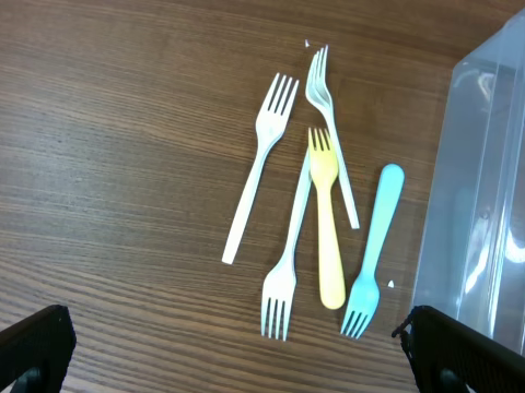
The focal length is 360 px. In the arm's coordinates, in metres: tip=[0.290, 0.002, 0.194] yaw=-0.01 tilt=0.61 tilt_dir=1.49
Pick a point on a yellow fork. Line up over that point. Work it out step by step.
Yellow fork: at (322, 151)
Where the gripper would land: (227, 272)
Gap right in the picture: about 0.082 m
Gap up in the picture: about 0.108 m
Picture right, in the arm's axes = (cos(yaw), sin(yaw)) = (cos(-0.01), sin(-0.01)) = (1.000, -0.010)
Picture up, in the arm's axes = (-sin(yaw), cos(yaw)) = (0.010, 1.000)
Move = gap right * picture right + gap up * picture up = 0.082 * (1.000, -0.010) + 0.108 * (0.010, 1.000) = (0.083, 0.107) m
New position = tip + move = (0.290, 0.002) + (0.083, 0.107) = (0.373, 0.109) m
Distance to move = sqrt(0.083^2 + 0.107^2) = 0.135 m
Lined up before moving (within 0.02 m)? 0.135 >= 0.02, so no
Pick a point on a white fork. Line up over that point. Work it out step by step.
White fork: at (272, 116)
Where the gripper would land: (227, 272)
Gap right in the picture: about 0.038 m
Gap up in the picture: about 0.138 m
Picture right, in the arm's axes = (cos(yaw), sin(yaw)) = (cos(-0.01), sin(-0.01)) = (1.000, -0.010)
Picture up, in the arm's axes = (-sin(yaw), cos(yaw)) = (0.010, 1.000)
Move = gap right * picture right + gap up * picture up = 0.038 * (1.000, -0.010) + 0.138 * (0.010, 1.000) = (0.039, 0.138) m
New position = tip + move = (0.290, 0.002) + (0.039, 0.138) = (0.329, 0.140) m
Distance to move = sqrt(0.039^2 + 0.138^2) = 0.143 m
Lined up before moving (within 0.02 m)? 0.143 >= 0.02, so no
